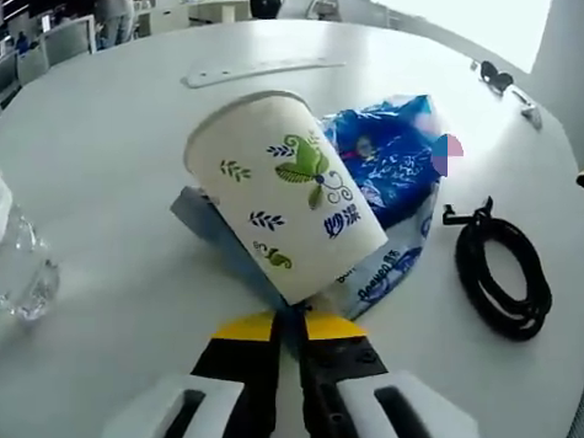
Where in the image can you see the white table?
(108,122)

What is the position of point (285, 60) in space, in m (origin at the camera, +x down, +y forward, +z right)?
(-0.277, 0.397, -0.008)

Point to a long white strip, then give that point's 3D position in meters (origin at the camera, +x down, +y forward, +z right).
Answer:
(257, 73), at (-0.219, 0.345, -0.050)

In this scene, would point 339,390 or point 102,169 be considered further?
point 102,169

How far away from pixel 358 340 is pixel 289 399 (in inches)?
1.99

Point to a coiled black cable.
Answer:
[502, 270]

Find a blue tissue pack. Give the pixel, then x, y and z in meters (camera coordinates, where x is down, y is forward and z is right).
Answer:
(391, 165), at (-0.037, 0.170, 0.070)

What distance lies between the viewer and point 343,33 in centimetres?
70.6

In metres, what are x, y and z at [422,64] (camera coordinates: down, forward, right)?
(-0.426, 0.572, 0.375)

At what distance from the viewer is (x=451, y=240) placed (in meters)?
0.174

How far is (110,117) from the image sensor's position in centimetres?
24.1

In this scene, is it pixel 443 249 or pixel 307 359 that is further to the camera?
pixel 443 249

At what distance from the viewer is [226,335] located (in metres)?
0.091

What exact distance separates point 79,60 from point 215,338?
0.855m

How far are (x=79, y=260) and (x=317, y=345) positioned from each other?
15.7cm

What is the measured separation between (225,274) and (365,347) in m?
0.088

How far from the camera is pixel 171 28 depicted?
2.070 m

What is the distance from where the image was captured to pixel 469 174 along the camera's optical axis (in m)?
0.237

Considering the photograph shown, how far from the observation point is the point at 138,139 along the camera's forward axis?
215mm

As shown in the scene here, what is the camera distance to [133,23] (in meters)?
1.507

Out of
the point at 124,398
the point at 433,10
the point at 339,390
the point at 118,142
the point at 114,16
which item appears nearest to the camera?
the point at 339,390

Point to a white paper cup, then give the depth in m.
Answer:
(287,196), 0.098 m
